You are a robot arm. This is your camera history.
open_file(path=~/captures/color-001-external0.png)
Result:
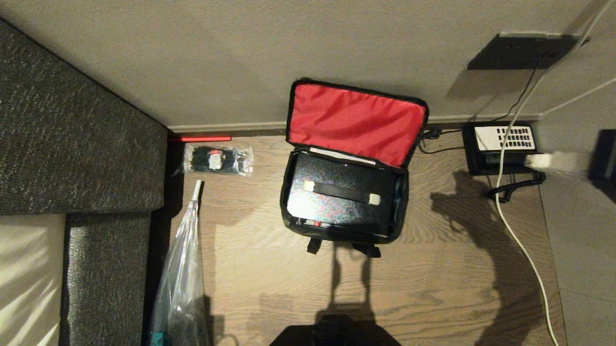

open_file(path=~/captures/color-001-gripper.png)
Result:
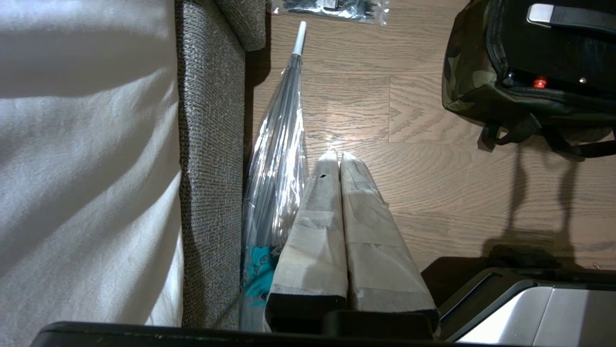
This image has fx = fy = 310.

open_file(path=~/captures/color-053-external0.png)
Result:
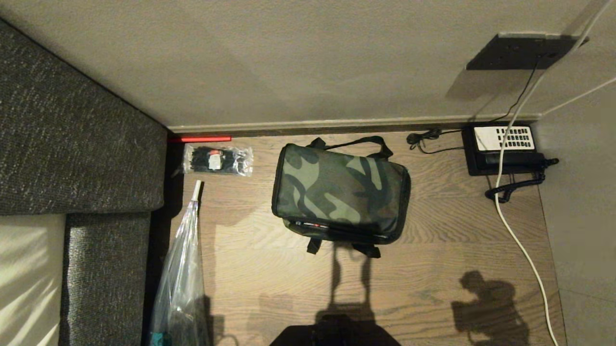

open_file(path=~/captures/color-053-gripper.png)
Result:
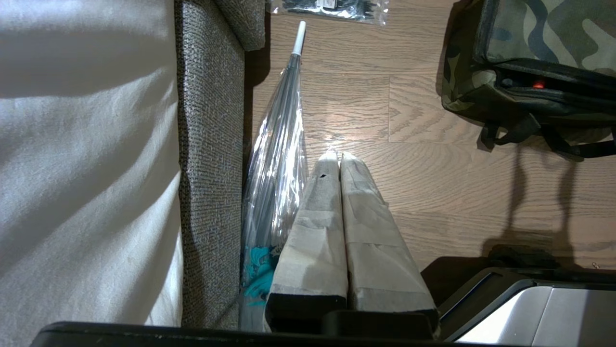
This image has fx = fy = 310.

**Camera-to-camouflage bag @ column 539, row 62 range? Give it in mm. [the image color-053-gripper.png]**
423 millimeters

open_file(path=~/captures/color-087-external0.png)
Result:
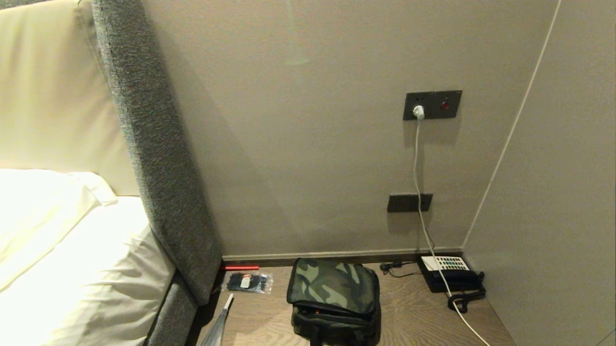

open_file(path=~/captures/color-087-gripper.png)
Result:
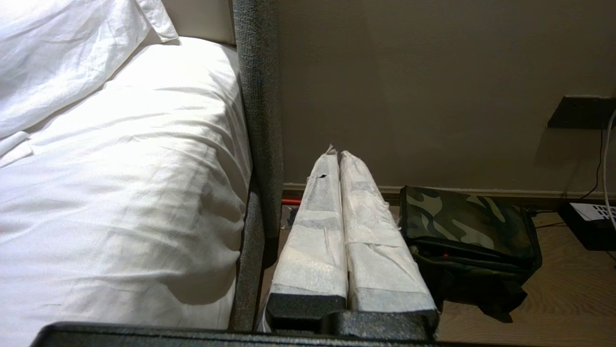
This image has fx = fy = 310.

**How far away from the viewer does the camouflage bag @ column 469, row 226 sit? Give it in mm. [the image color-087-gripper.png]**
762 millimeters

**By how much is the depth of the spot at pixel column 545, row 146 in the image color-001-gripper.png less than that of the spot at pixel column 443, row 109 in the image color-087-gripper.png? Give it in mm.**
245 millimeters

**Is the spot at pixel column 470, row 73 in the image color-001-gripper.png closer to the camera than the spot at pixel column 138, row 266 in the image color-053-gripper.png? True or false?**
False

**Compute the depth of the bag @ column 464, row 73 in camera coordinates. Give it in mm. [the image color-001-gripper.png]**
507 millimeters

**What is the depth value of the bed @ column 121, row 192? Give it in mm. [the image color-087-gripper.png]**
275 millimeters

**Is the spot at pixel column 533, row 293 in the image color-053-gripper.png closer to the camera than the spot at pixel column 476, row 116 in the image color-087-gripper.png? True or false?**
True

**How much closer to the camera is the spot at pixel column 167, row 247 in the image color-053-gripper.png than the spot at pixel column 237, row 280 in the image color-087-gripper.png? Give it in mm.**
254 millimeters

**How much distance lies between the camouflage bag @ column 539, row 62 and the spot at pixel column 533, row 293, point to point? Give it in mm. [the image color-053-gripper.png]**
306 millimeters

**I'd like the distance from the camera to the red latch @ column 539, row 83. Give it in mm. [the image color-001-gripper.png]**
448 millimeters

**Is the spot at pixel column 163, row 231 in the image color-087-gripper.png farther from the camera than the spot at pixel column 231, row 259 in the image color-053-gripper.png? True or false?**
False

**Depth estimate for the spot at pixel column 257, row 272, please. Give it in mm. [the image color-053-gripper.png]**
510 millimeters

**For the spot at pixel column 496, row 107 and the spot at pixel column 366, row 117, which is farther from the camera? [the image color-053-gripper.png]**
The spot at pixel column 366, row 117

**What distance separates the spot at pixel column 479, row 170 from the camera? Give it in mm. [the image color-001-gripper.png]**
586 millimeters

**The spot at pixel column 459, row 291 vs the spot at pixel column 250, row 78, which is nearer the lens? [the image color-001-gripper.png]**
The spot at pixel column 459, row 291

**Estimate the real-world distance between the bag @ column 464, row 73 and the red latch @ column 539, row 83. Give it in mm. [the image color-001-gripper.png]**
104 millimeters

